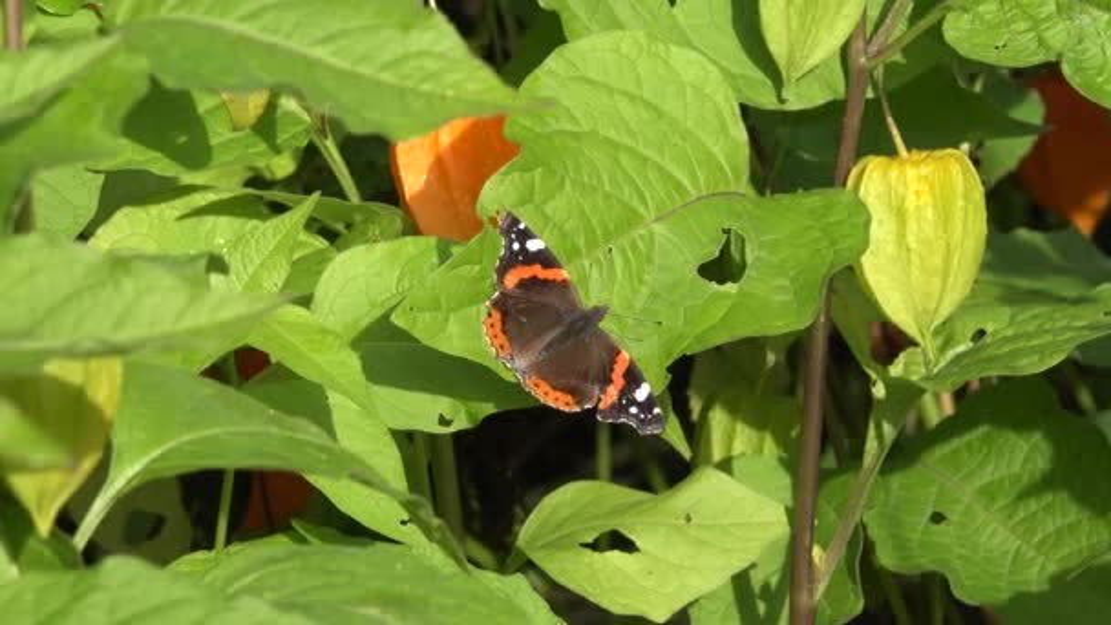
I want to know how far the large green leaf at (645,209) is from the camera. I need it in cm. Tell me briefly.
70.7 centimeters, roughly.
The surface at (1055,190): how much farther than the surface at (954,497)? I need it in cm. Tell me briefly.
Roughly 20.4 centimeters farther from the camera.
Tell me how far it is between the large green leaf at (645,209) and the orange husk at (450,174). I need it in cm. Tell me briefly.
Looks like 5.7 centimeters.
